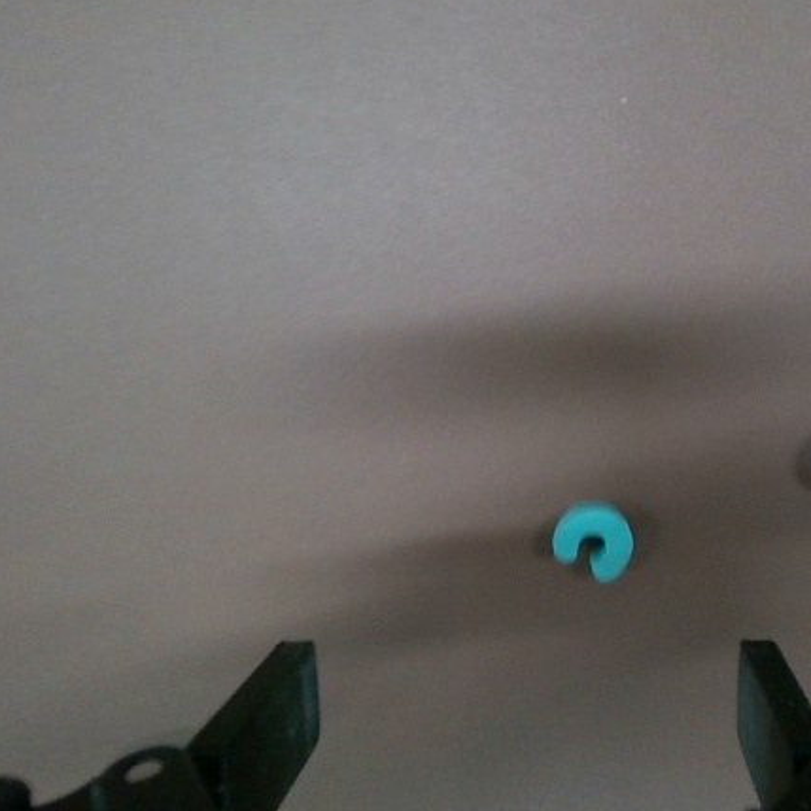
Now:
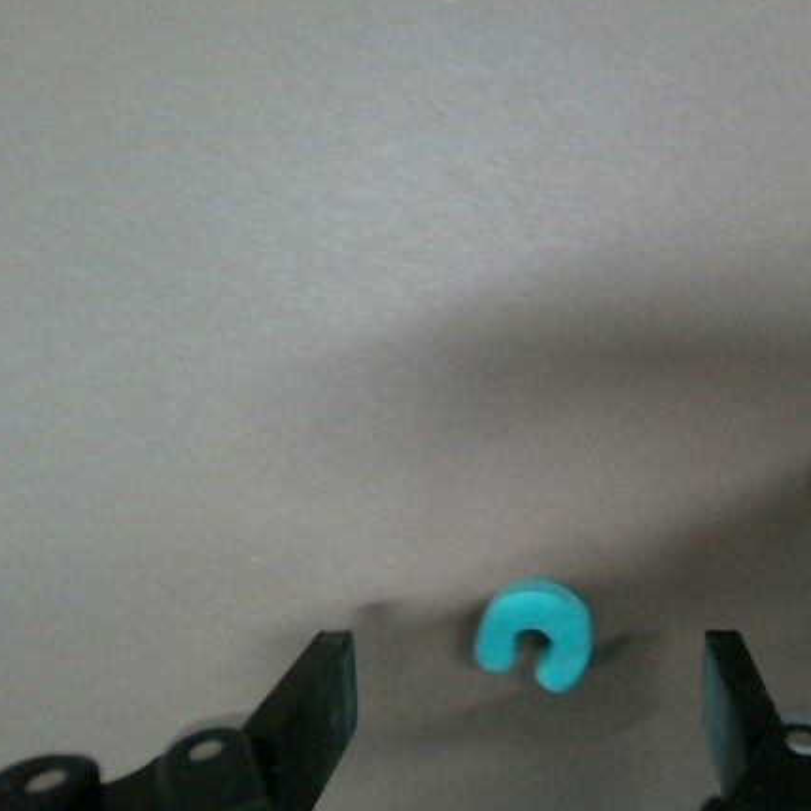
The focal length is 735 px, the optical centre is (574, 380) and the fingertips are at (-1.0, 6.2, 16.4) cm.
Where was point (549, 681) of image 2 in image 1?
[600, 574]
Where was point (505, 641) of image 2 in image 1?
[575, 540]
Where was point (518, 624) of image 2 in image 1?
[584, 529]
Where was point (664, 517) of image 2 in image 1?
[691, 471]
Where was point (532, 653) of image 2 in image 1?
[588, 552]
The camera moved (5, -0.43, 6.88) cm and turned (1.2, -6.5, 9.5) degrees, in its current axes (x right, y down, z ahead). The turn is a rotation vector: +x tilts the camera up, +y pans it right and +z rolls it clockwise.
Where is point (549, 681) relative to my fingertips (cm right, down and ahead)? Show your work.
Same point in image 1: (600, 574)
Lens distortion: small
Corrected for the turn = (600, 574) rotated by (-1.2, 6.5, -9.5) degrees = (718, 579)
Shift in x = 718 − 549 = 169 px
Pixels from centre = 718 − 574 = 144 px
Depth = (focal length × move right − pixels from centre × move ahead) ÷ shift = (735 × 5 − 144 × 6.88) ÷ 169 = (3675 − 990.72) ÷ 169 = 2684.28 ÷ 169 = 15.9 cm
Right of the camera = (x − centre x) × depth ÷ focal length = (549 − 574) × 15.9 ÷ 735 = -0.5 cm
Down from the camera = (y − centre y) × depth ÷ focal length = (681 − 380) × 15.9 ÷ 735 = 6.5 cm
From the fingertips = (right, down, depth) − fingertips = (-0.5, 6.5, 15.9) − (-1.0, 6.2, 16.4) = (0.5, 0.3, -0.5) cm
Is that point where the fingertips would close? yes
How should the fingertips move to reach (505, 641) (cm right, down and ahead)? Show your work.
Same point in image 1: (575, 540)
Lens distortion: small
Corrected for the turn = (575, 540) rotated by (-1.2, 6.5, -9.5) degrees = (687, 548)
Shift in x = 687 − 505 = 182 px
Pixels from centre = 687 − 574 = 113 px
Depth = (focal length × move right − pixels from centre × move ahead) ÷ shift = (735 × 5 − 113 × 6.88) ÷ 182 = (3675 − 777.44) ÷ 182 = 2897.56 ÷ 182 = 15.9 cm
Right of the camera = (x − centre x) × depth ÷ focal length = (505 − 574) × 15.9 ÷ 735 = -1.5 cm
Down from the camera = (y − centre y) × depth ÷ focal length = (641 − 380) × 15.9 ÷ 735 = 5.6 cm
From the fingertips = (right, down, depth) − fingertips = (-1.5, 5.6, 15.9) − (-1.0, 6.2, 16.4) = (-0.5, -0.6, -0.5) cm
Is that point where the fingertips would close? yes
